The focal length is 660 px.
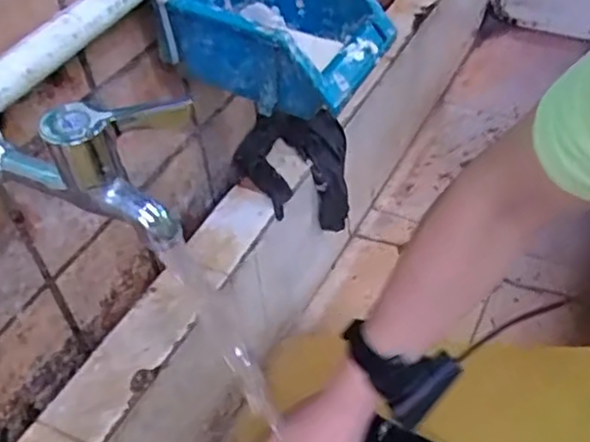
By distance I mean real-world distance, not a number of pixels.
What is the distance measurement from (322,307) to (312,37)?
0.34 m

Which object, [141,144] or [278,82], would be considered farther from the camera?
[141,144]

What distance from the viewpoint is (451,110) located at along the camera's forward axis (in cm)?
109.6

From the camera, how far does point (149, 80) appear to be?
0.57 metres

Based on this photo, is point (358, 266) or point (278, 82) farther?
point (358, 266)

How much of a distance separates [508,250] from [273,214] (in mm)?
273

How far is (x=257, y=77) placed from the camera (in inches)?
20.94

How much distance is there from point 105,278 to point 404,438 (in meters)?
0.29

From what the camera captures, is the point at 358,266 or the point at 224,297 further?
the point at 358,266

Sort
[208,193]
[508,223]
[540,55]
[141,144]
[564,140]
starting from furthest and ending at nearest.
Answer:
[540,55] → [208,193] → [141,144] → [508,223] → [564,140]

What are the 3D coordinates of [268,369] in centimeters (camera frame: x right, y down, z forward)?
(-2.8, 16.2, 71.8)

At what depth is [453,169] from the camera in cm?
98.1

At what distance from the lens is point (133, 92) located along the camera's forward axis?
1.825 ft

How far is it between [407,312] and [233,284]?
0.657ft

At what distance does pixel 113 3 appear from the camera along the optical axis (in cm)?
47.4

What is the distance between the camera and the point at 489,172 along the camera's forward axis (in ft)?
1.43

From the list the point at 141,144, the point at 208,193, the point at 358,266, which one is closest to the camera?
the point at 141,144

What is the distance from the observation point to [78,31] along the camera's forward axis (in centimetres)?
45.1

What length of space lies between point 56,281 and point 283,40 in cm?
25.6

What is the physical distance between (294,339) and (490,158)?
0.37 meters

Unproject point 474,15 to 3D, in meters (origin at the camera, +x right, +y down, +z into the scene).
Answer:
(0.330, -0.375, 1.216)

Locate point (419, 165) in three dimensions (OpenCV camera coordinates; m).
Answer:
(0.187, -0.082, 0.988)

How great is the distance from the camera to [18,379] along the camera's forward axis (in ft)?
1.71
